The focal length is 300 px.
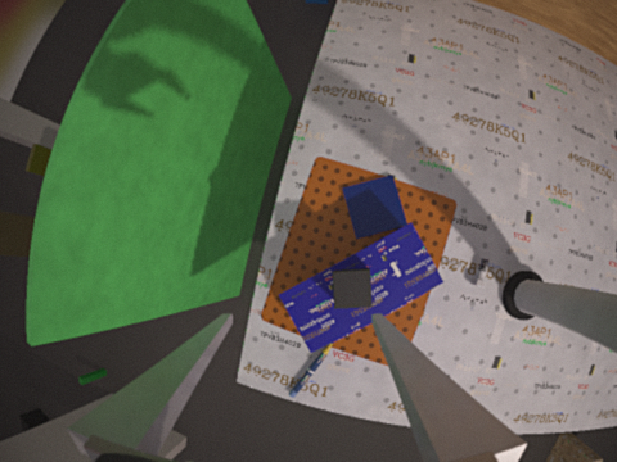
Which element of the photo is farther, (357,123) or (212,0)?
(212,0)

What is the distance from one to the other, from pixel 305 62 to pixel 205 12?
2.972 ft

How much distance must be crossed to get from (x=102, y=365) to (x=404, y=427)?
1.822 m

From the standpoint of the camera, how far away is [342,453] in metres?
1.170

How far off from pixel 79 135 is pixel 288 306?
1.529 ft

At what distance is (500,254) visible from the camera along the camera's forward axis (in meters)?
0.446

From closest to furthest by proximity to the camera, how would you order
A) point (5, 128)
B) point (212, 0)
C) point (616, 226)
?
1. point (616, 226)
2. point (212, 0)
3. point (5, 128)

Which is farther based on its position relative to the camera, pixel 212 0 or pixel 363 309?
pixel 212 0

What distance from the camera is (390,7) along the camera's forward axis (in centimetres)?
52.7

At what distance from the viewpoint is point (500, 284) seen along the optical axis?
44.1 cm

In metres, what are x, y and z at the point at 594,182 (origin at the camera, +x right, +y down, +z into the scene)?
(0.604, -0.104, 0.412)

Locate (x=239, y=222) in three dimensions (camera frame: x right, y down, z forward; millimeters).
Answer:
(-278, -34, 1175)

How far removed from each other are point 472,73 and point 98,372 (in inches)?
87.90

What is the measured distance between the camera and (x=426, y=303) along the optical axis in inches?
18.23

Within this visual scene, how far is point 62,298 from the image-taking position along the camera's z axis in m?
0.416

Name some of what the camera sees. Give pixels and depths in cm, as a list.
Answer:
- bolt (481, 273): 43.2 cm
- marker (310, 371): 47.3 cm
- tile (374, 207): 48.5 cm
- box (391, 288): 39.5 cm
- block (352, 288): 35.8 cm

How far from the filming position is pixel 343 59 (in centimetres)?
53.2

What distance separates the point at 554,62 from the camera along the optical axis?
1.462 feet
